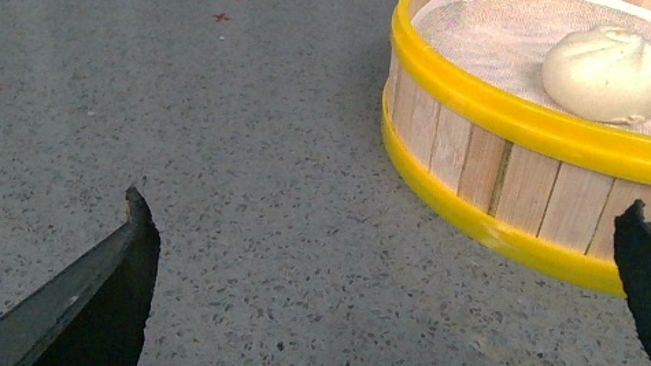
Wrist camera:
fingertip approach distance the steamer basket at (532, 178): 3 inches
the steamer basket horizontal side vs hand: Right
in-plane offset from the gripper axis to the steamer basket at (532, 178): Right: 3 inches and down: 2 inches
